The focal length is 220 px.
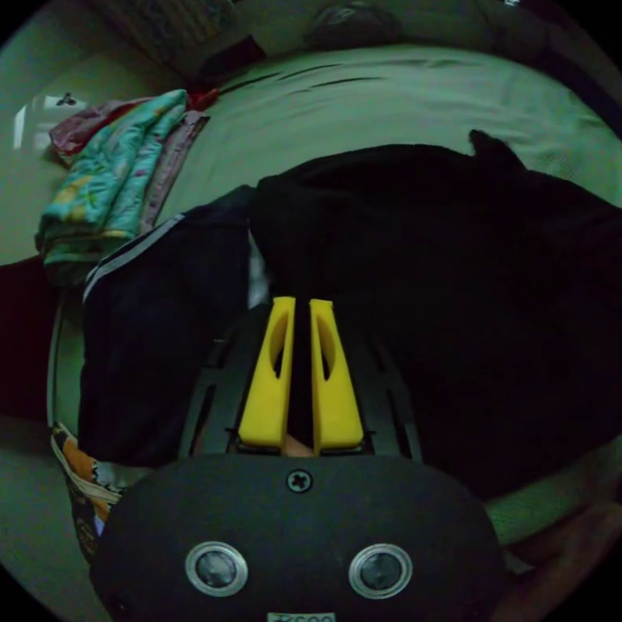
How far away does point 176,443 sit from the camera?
17.2 centimetres

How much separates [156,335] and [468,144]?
0.447 metres

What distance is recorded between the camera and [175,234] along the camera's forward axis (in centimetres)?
18.5

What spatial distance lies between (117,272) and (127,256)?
0.070 feet

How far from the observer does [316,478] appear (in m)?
0.047

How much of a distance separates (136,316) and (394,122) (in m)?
0.431

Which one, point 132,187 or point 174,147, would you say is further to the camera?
point 174,147

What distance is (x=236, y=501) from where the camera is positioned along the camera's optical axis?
1.60 inches

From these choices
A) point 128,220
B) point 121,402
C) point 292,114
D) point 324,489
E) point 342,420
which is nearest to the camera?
point 324,489

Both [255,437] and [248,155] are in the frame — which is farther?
[248,155]

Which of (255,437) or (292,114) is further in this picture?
(292,114)

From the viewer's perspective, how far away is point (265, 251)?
0.192 metres

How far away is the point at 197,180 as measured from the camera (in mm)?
359

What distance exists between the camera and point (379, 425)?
0.065m

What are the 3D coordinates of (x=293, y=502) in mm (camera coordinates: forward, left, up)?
(42, 4, -46)

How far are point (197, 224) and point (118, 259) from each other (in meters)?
0.107

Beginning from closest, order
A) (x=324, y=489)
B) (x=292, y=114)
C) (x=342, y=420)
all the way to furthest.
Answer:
(x=324, y=489) → (x=342, y=420) → (x=292, y=114)

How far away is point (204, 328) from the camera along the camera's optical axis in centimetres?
17.6

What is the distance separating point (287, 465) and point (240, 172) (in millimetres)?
393

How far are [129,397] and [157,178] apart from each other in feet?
1.424

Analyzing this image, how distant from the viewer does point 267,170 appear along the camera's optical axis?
0.294 meters

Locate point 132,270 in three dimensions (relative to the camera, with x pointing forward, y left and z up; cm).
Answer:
(19.0, 19.1, 4.4)

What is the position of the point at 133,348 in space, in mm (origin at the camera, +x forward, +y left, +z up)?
(177, 176, -37)
